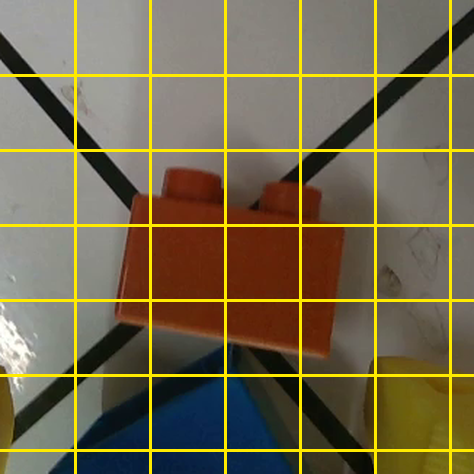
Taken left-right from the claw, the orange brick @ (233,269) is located 7 mm right.
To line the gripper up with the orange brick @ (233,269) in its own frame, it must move 23 mm up.
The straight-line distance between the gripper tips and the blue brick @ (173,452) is 13 mm.
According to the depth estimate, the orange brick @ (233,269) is 84 mm from the camera.
